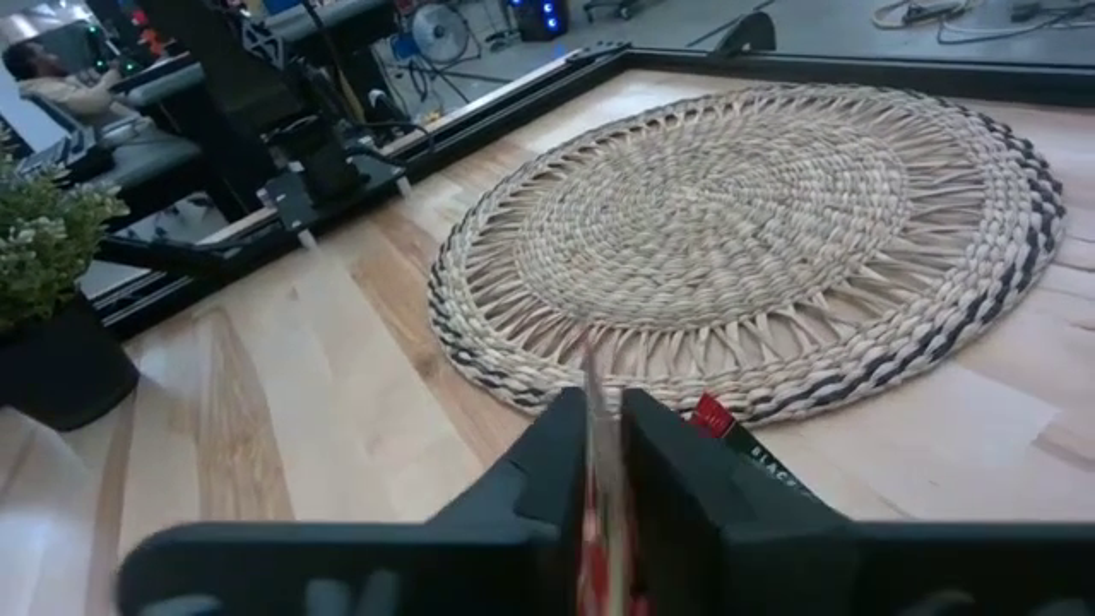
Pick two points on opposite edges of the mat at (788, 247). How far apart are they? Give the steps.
Physical size ≈ 33.7 cm
Endpoints: (436, 331), (1060, 183)
Size in pixels = sqrt((1060 - 436)^2 + (331 - 183)^2) = 641 px
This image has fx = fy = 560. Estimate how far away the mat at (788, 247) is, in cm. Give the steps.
Depth = focal length * physical size / size in pixels = 560 * 33.7 / 641 = 29.4 cm
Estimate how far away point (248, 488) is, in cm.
28.5
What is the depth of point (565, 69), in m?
0.65
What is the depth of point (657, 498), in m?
0.08
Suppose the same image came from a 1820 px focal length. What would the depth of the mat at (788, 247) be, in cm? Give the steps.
Depth = focal length * physical size / size in pixels = 1820 * 33.7 / 641 = 95.7 cm
